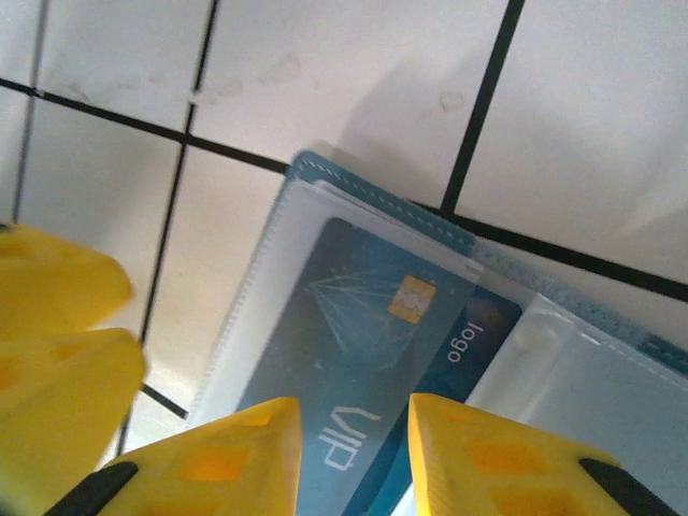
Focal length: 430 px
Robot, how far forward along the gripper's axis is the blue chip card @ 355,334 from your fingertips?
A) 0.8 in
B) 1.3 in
A) 0.8 in
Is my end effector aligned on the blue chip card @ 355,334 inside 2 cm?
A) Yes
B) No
A) Yes
